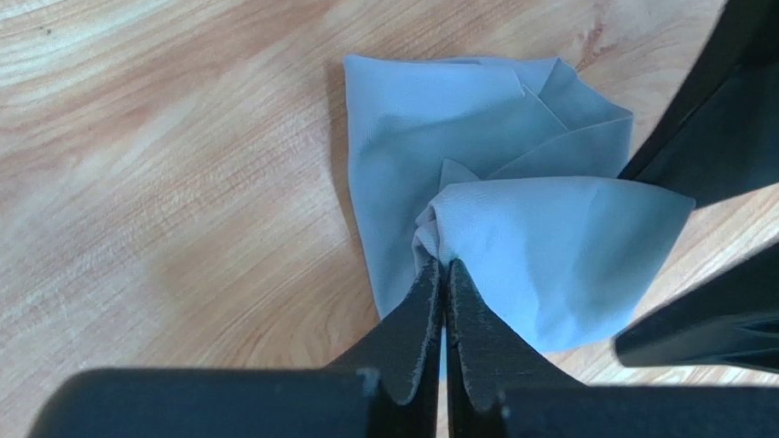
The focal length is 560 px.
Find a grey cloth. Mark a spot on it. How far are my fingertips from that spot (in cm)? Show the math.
Where the fingertips would meet: at (444, 275), depth: about 14.9 cm
Grey cloth: at (491, 141), depth: about 18.0 cm
Forward = object depth - fingertip depth = 18.0 - 14.9 = 3.1 cm
Right of the fingertips: about 1.5 cm
Down from the fingertips: about -4.0 cm
Total distance = sqrt(forward^2 + right^2 + down^2) = sqrt(3.1^2 + 1.5^2 + (-4.0)^2) = 5.3 cm
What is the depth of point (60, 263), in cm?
13.9
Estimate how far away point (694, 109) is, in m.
0.14
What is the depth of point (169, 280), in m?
0.15
